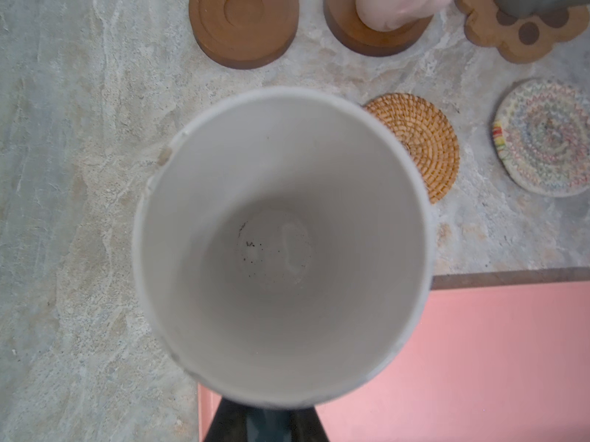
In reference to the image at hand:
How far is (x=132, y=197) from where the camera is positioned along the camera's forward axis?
8.56 inches

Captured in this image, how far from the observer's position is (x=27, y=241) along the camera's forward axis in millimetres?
197

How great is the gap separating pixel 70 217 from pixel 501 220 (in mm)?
402

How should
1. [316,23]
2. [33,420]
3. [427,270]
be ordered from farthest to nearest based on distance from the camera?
[316,23] → [33,420] → [427,270]

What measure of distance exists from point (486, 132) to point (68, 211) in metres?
0.41

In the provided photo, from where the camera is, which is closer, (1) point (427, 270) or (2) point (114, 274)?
(1) point (427, 270)

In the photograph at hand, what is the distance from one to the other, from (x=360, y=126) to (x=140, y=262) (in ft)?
0.22

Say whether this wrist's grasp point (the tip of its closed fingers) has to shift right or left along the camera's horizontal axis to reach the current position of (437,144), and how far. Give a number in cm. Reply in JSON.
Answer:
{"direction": "right", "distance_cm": 14.5}

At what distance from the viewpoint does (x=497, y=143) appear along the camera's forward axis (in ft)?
0.87

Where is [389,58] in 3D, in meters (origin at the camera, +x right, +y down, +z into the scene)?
(0.092, -0.152, 0.276)

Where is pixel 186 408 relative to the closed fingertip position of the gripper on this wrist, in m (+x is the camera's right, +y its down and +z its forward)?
(-0.078, 0.094, 0.104)

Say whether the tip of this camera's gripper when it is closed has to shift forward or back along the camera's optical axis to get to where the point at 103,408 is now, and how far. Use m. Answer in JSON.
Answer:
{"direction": "forward", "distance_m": 0.094}

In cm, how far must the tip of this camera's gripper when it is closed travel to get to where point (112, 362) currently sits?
18.7

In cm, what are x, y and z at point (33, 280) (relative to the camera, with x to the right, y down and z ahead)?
(-23.8, 5.0, 19.3)

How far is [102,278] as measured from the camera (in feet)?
0.66

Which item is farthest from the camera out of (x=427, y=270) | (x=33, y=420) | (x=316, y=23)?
(x=316, y=23)

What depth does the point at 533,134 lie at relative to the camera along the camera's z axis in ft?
0.89

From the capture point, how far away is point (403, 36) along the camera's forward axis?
10.54 inches

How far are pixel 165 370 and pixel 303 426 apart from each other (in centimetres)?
19.2

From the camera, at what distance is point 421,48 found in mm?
282

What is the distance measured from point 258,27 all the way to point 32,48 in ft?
0.77

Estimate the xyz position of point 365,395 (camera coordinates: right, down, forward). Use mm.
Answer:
(58, 139, 214)

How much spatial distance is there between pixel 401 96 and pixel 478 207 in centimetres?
12.1

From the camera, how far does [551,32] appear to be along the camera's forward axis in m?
0.29

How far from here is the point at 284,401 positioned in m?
0.06

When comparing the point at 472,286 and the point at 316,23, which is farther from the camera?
the point at 316,23

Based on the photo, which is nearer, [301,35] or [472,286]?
[472,286]
